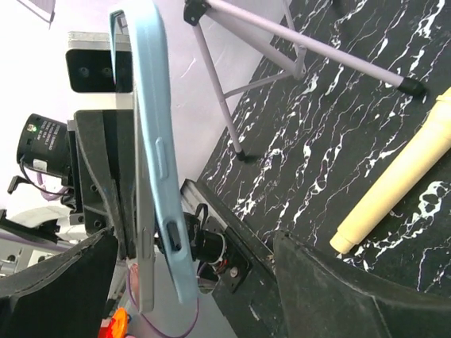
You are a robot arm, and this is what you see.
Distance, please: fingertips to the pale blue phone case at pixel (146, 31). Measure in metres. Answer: Roughly 0.088 m.
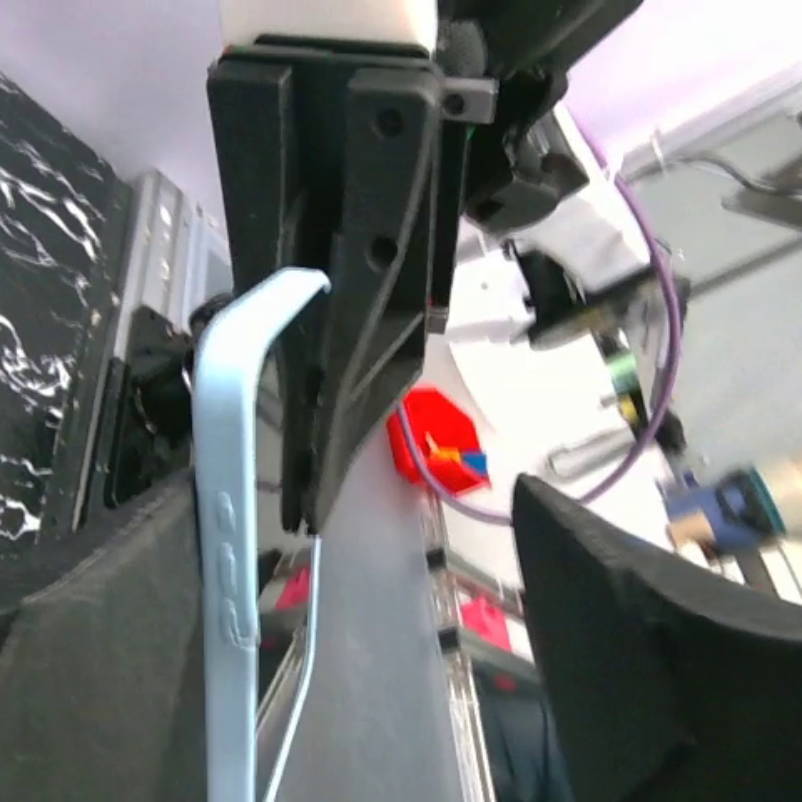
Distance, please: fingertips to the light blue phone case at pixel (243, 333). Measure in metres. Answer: Roughly 0.046 m.
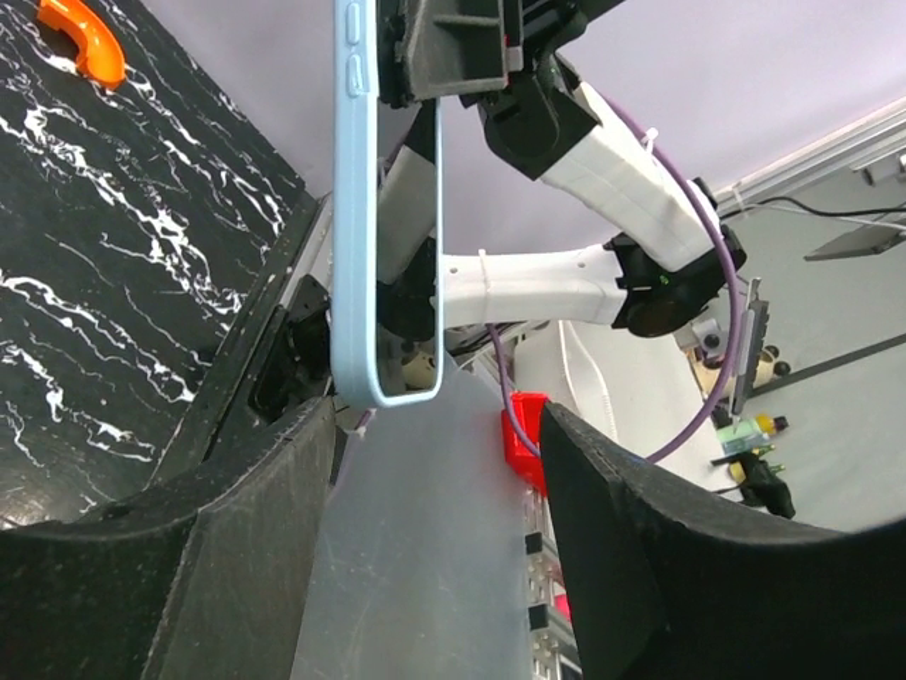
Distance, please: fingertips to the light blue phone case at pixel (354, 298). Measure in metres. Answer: Roughly 0.037 m.
